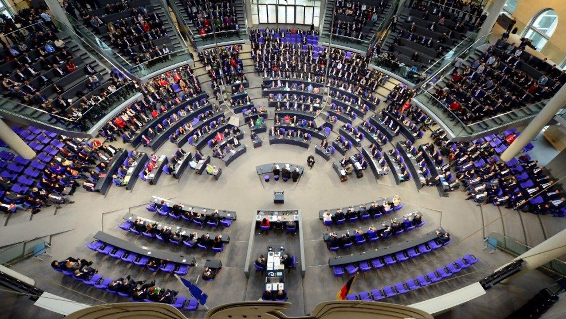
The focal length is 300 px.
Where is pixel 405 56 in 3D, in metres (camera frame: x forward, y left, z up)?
(21.81, -9.07, 7.60)

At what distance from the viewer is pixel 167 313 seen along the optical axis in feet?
13.3

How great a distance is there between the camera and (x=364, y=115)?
71.1ft

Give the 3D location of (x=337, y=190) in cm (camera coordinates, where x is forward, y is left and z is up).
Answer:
(1753, -322, -182)

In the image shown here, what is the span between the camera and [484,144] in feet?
59.8

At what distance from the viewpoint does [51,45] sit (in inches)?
711

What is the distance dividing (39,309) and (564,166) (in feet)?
88.0

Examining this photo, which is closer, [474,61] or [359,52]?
[474,61]

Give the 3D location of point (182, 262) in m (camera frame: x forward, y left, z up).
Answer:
(13.51, 4.60, -4.73)

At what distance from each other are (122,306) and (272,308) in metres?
2.04

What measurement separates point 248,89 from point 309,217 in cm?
1252

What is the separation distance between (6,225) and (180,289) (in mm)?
9846

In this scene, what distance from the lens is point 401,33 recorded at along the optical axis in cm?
2251

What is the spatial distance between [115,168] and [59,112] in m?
4.11

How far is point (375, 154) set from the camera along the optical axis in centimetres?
1837

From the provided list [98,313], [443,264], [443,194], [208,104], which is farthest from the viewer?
[208,104]

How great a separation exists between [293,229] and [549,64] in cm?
1675

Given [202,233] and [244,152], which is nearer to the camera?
[202,233]

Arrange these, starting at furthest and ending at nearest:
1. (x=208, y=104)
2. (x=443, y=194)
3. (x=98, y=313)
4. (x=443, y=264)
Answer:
(x=208, y=104) → (x=443, y=194) → (x=443, y=264) → (x=98, y=313)

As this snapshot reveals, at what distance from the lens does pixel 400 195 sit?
1705cm

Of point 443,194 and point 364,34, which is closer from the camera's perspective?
point 443,194

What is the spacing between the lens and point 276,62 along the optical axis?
80.0 ft

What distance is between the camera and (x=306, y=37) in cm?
2608
